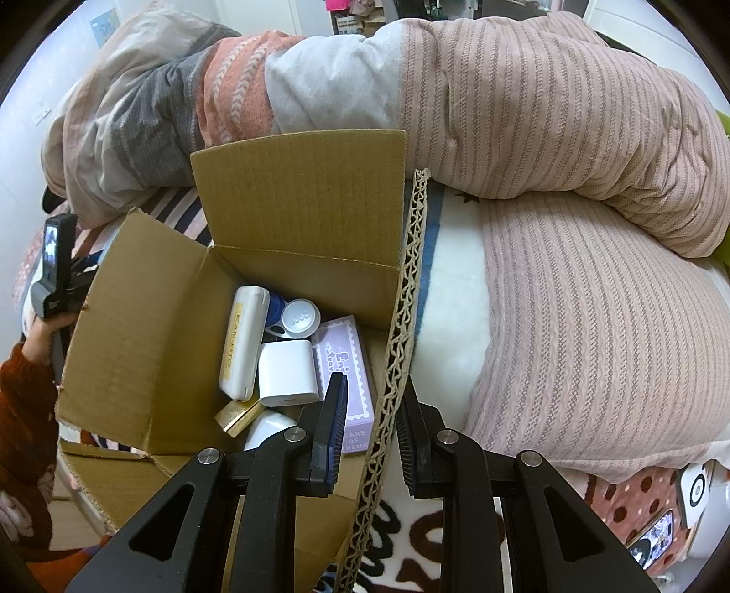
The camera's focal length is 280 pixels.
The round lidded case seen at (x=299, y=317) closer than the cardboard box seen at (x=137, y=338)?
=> No.
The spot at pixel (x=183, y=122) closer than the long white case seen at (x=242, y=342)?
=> No.
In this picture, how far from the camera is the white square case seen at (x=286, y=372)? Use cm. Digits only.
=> 19.0
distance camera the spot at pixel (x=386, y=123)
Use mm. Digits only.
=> 198
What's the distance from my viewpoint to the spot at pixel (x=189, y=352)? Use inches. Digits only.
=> 6.5
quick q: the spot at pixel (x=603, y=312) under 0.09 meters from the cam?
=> No.
